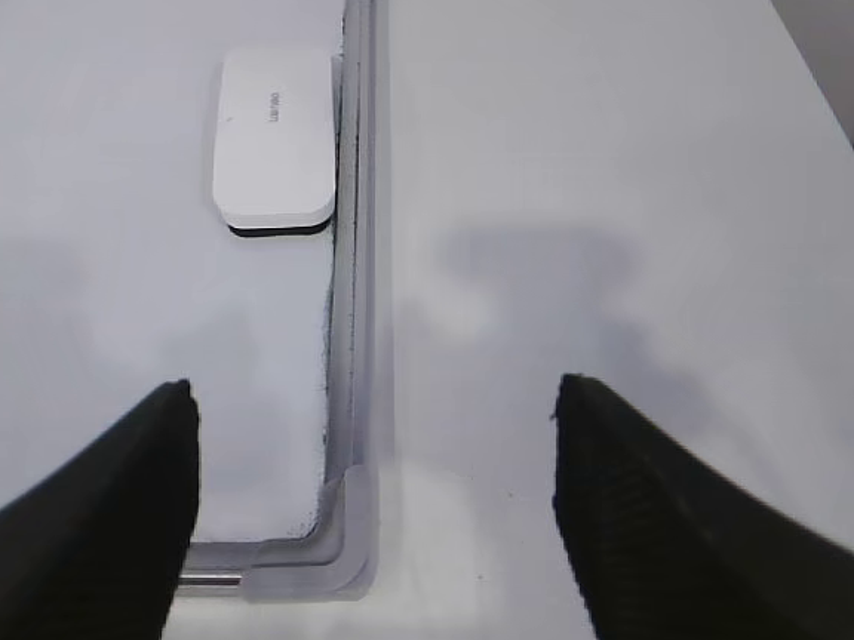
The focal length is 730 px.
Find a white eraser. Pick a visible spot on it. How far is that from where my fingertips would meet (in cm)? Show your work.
Where the fingertips would meet: at (376, 424), depth ~ 12.1 cm
White eraser: at (276, 137), depth ~ 37.1 cm
Ahead = object depth - fingertip depth = 37.1 - 12.1 = 25.0 cm
Right of the fingertips ~ -5.3 cm
Down from the fingertips ~ -9.5 cm
Total distance = sqrt(ahead**2 + right**2 + down**2) = sqrt(25.0**2 + (-5.3)**2 + (-9.5)**2) = 27.3 cm
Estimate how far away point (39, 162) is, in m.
0.408
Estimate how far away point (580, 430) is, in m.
0.107
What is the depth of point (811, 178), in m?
0.416
